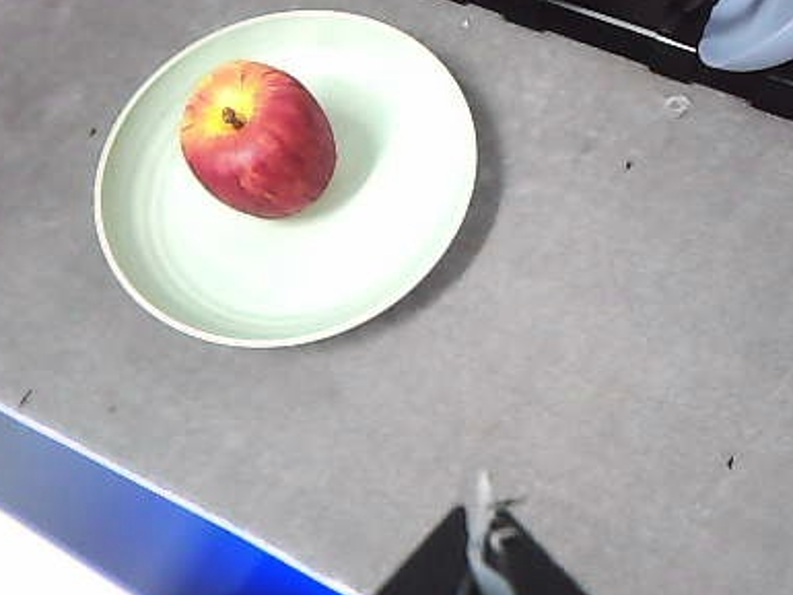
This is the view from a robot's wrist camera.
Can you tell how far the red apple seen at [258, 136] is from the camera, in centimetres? 43.4
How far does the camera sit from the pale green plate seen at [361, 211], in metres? 0.491
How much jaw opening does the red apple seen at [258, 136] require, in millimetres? 77
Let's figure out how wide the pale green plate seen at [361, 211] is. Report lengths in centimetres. 20.3
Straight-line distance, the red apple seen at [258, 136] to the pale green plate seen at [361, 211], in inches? 2.9
